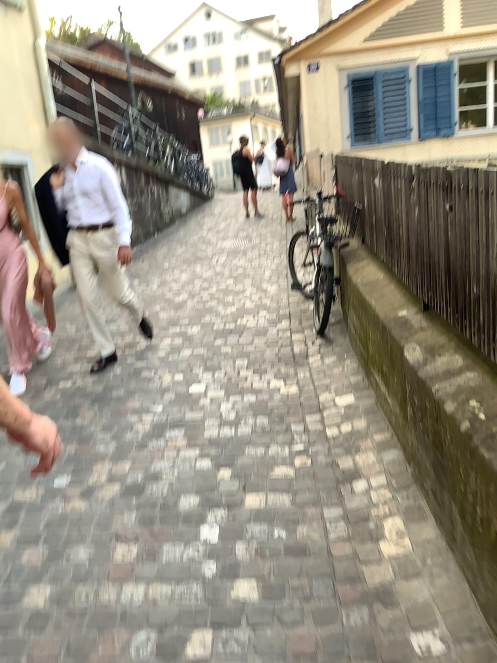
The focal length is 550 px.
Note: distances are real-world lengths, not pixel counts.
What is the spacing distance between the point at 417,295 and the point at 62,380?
250 cm

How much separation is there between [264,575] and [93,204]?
108 inches

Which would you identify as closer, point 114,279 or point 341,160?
point 114,279

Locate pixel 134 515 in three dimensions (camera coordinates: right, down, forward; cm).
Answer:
(-49, 79, 236)

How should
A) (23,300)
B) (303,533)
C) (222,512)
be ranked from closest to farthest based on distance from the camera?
(303,533) → (222,512) → (23,300)

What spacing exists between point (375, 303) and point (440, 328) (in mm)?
676

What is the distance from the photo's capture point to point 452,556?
1.85 metres

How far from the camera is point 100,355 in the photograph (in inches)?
161

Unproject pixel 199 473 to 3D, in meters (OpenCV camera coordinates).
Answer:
(-0.24, 0.68, 2.62)

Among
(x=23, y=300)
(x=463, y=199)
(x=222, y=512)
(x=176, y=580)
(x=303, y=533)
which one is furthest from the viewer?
(x=23, y=300)

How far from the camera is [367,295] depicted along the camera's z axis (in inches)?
123

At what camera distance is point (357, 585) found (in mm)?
1883

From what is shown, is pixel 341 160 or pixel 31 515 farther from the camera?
pixel 341 160

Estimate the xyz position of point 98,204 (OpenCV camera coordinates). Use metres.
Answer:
(-1.04, -0.86, 3.80)

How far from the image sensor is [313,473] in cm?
255

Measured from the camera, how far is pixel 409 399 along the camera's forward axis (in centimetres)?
219

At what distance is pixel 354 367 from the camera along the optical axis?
3.61 meters

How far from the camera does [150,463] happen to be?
2744mm

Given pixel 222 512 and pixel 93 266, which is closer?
pixel 222 512

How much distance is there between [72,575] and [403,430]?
1.44 meters

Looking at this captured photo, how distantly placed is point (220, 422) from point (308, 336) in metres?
1.42

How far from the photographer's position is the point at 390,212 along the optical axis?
294cm

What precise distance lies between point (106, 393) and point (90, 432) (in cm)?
53
